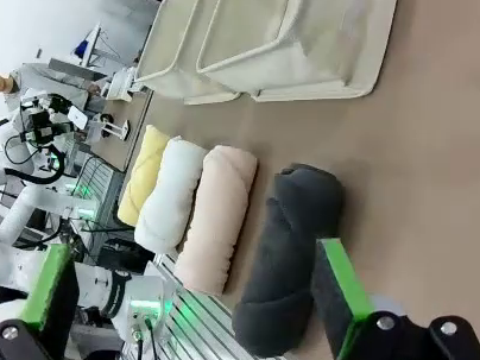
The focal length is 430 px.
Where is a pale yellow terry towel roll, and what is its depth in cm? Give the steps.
Position in the image: (146, 165)
Edges: (127, 224), (159, 130)
Apparent size = √((159 − 127)² + (224 − 130)²) = 99 px
Real size ≈ 22.2 cm
Depth = focal length × real size ÷ apparent size = 430 × 22.2 ÷ 99 = 96.4 cm
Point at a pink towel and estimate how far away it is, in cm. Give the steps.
Position in the image: (220, 209)
Edges: (196, 290), (234, 148)
Apparent size = √((234 − 196)² + (290 − 148)²) = 147 px
Real size ≈ 21.1 cm
Depth = focal length × real size ÷ apparent size = 430 × 21.1 ÷ 147 = 61.7 cm
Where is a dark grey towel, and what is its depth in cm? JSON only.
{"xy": [304, 206], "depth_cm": 42.2}
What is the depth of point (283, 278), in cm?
41.8
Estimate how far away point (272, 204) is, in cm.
45.0
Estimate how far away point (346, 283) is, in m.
0.110
